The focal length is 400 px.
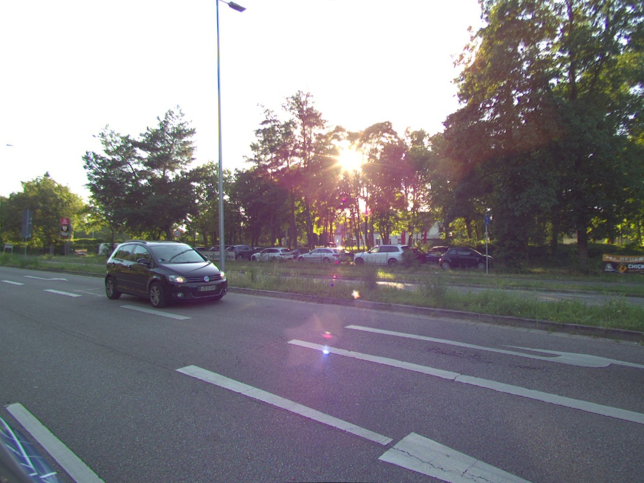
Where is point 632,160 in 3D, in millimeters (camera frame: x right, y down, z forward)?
(15584, -3956, 19662)

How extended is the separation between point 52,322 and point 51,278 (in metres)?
13.7

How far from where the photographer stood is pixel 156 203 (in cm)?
3669

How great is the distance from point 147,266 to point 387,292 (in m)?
6.01

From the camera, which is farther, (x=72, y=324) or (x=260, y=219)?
(x=260, y=219)

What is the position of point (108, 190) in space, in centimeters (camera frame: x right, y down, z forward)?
(-2150, -502, 4116)

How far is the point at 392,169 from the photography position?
143 ft

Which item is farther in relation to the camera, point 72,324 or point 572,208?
point 572,208

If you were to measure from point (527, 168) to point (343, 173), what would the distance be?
28363mm

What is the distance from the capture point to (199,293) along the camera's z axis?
987cm

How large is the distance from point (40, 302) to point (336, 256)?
79.8ft

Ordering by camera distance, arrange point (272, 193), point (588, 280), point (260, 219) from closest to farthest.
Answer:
point (588, 280)
point (272, 193)
point (260, 219)

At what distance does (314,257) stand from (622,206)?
814 inches

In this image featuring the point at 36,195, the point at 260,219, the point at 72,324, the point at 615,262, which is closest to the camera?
the point at 72,324

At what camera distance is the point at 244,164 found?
188 ft

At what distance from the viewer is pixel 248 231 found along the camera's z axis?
196ft

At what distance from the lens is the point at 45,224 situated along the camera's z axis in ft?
220

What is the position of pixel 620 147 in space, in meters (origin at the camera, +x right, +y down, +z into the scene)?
(13.83, -4.25, 18.19)

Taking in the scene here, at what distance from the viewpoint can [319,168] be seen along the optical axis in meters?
50.9

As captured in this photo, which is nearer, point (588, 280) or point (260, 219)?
point (588, 280)

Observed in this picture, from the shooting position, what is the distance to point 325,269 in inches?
1111

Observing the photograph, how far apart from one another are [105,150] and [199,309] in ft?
125

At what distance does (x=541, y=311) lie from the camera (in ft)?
24.0
